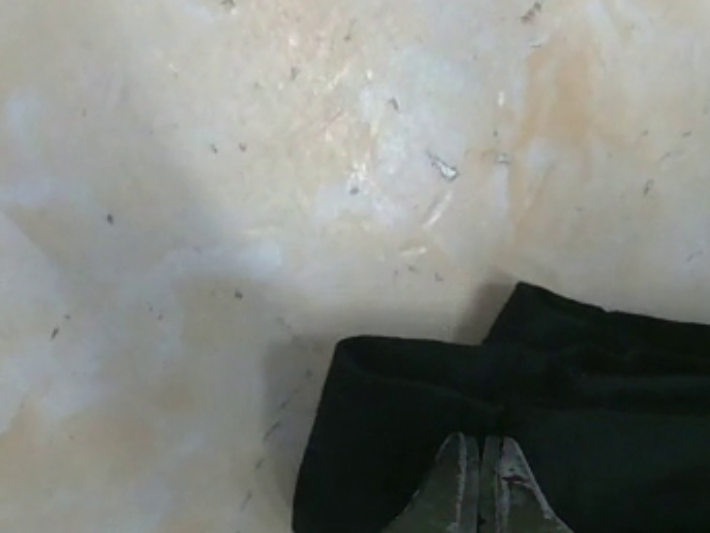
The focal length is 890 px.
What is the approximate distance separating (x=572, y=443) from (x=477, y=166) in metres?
0.053

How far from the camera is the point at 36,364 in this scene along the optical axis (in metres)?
0.136

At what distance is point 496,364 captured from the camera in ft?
0.516

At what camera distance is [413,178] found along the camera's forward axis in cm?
15.7

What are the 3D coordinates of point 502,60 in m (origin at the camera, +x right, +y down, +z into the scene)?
(0.027, -0.037, 0.161)

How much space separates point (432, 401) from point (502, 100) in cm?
5.6

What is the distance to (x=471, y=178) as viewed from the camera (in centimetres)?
16.1

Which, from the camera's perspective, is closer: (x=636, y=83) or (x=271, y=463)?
(x=271, y=463)

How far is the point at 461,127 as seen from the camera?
0.159 metres

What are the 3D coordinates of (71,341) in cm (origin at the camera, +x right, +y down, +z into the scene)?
(-4.1, 1.1, 13.7)

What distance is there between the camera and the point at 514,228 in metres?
0.166

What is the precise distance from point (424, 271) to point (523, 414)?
0.031 m

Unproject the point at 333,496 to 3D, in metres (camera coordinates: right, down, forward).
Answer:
(-0.003, 0.038, 0.147)

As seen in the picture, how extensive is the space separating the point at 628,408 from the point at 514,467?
4.1 centimetres

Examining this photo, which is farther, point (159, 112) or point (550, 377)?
point (550, 377)

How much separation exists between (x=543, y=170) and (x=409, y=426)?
0.183ft

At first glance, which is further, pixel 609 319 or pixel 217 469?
pixel 609 319

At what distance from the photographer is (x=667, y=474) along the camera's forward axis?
6.52 inches

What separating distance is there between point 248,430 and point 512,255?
0.058m

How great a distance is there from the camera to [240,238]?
0.146 meters

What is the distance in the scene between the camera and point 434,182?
6.23 inches
